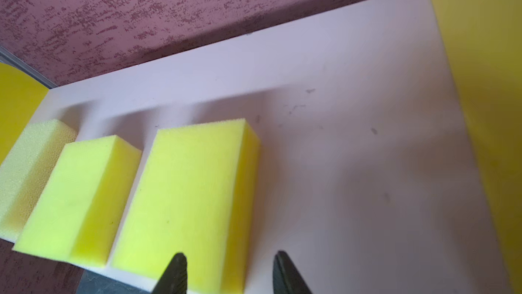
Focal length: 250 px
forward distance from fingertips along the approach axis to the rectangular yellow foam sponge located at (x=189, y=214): 3.9 cm
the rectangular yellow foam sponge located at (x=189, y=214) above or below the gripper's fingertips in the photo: above
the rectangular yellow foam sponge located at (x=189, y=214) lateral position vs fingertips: 1.8 cm left
